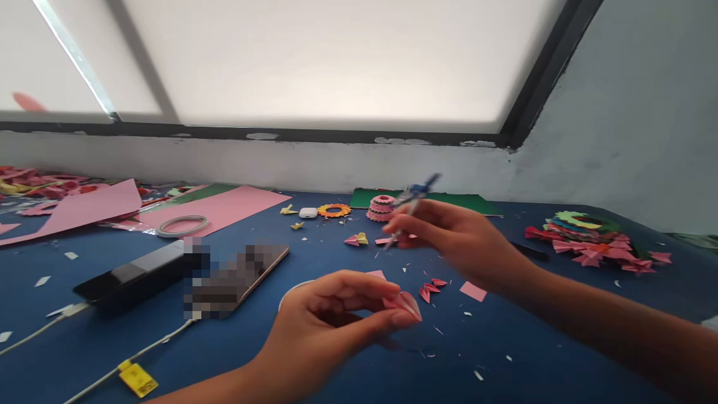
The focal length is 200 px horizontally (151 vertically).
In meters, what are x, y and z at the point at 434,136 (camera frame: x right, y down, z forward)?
(0.199, -0.230, 0.569)

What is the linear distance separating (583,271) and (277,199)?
69.0 cm

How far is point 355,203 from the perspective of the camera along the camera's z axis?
577 mm

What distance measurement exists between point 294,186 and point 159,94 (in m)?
0.466

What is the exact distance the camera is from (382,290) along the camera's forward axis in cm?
13.4

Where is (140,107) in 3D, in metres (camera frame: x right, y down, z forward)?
(-0.625, -0.355, 0.574)

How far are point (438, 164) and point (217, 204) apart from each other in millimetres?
631

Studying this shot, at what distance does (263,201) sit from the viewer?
57.3 cm

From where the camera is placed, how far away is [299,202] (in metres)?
0.576

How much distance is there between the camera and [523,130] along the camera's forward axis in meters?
0.555

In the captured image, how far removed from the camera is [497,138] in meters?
0.577

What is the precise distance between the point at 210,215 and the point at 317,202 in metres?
0.259

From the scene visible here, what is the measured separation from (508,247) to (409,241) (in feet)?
0.247

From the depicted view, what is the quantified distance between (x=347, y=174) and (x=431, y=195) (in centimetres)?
28.1

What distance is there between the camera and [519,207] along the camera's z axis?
617 mm

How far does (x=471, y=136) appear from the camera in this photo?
0.574 meters

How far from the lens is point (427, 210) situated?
0.643 ft

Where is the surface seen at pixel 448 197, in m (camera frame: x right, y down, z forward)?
(0.281, -0.016, 0.658)
